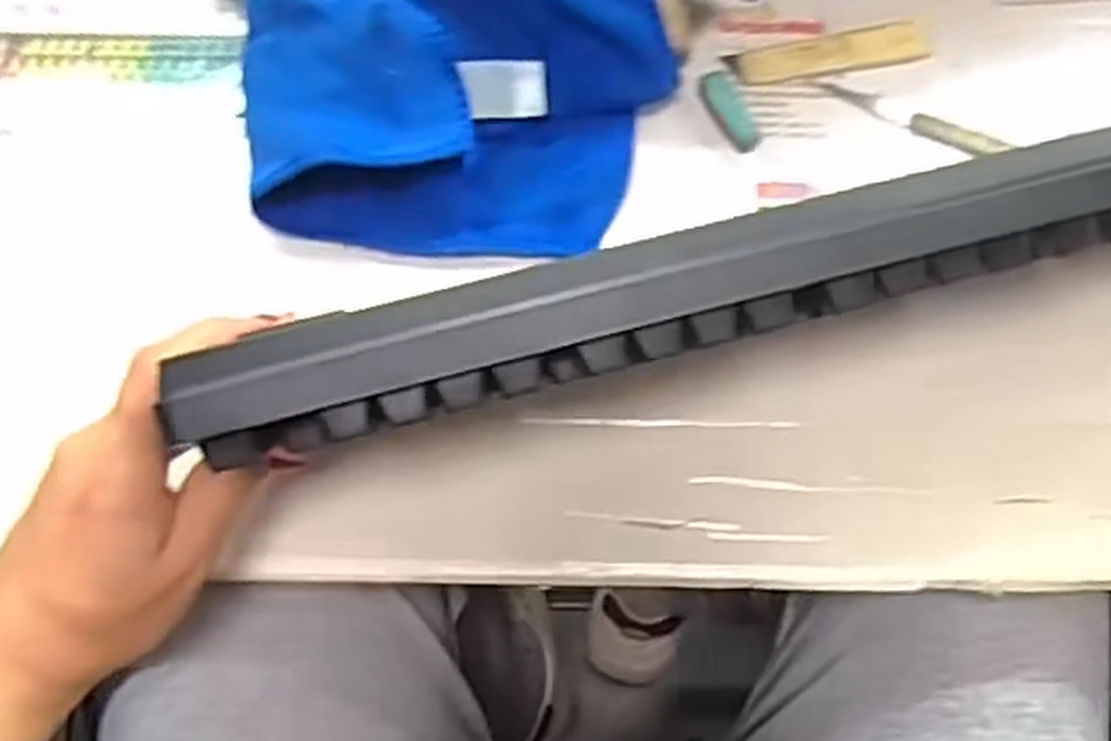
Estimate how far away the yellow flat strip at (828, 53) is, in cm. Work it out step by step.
Endpoints: (735, 69), (927, 38)
True size ≈ 9.4 cm
Size in pixels = √((927 - 735)² + (69 - 38)²) = 194 px
Focal length ≈ 1040 px
Distance from the camera = focal length · true size / size in pixels = 1040 · 9.4 / 194 = 50.4 cm
